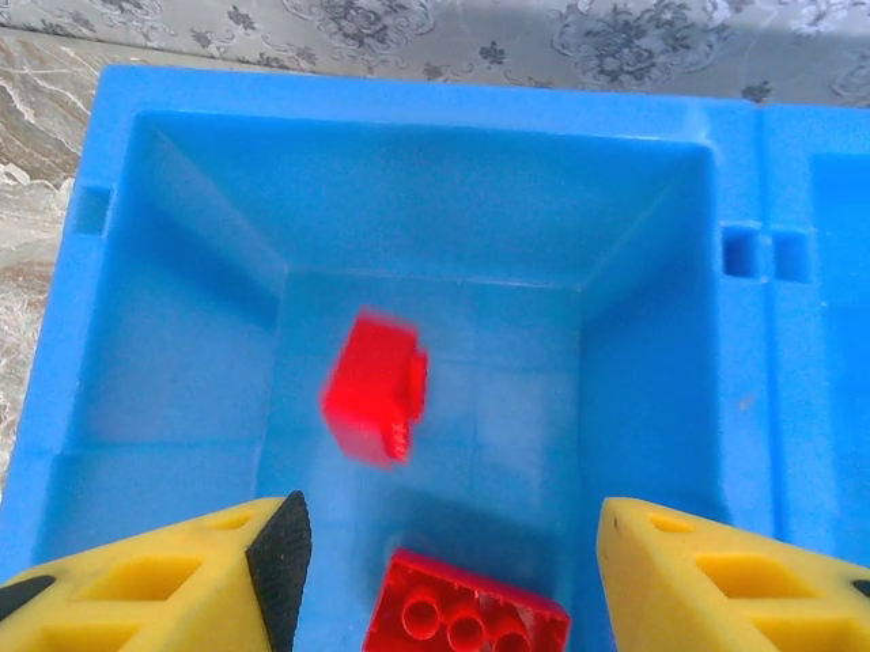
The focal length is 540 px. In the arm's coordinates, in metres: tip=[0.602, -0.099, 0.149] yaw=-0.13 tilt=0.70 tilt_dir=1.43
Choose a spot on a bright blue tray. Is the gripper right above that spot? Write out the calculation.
Bright blue tray: at (408, 102)
Spot straight below the gripper: (447, 494)
Gap right in the image ≈ -0.009 m
Gap up in the image ≈ 0.090 m
Image right, in the arm's axes = (cos(yaw), sin(yaw)) = (cos(-0.13), sin(-0.13)) = (0.992, -0.130)
Image up, in the arm's axes = (-sin(yaw), cos(yaw)) = (0.130, 0.992)
Move = gap right × image right + gap up × image up = -0.009 × (0.992, -0.130) + 0.090 × (0.130, 0.992) = (0.003, 0.090) m
New position = tip + move = (0.602, -0.099) + (0.003, 0.090) = (0.605, -0.009) m
Distance to move = √(0.003² + 0.090²) = 0.090 m
Lined up (within 0.02 m)? 0.090 ≥ 0.02, so no
